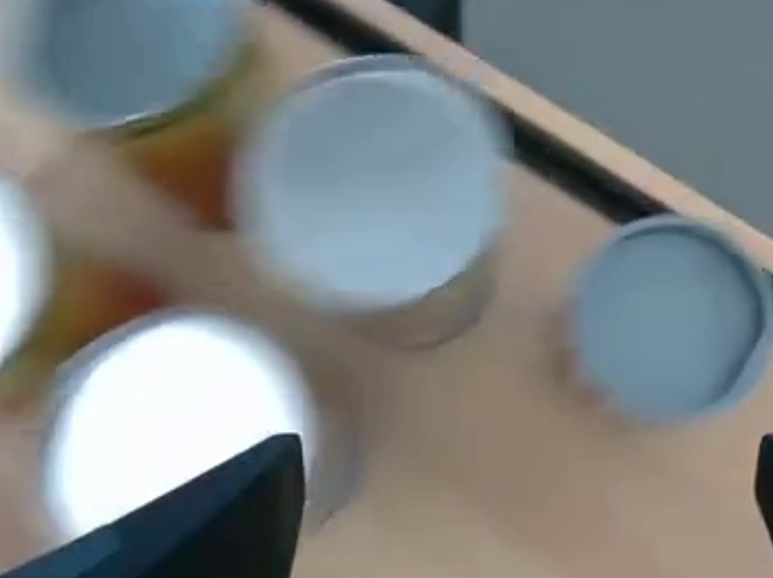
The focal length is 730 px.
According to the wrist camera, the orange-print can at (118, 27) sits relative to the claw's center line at 0.066 meters up.
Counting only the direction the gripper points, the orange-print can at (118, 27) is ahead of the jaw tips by 0.117 meters.
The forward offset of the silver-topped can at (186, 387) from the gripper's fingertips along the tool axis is 0.068 meters.
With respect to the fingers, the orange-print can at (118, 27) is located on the left.
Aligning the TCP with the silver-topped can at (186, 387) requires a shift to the left.
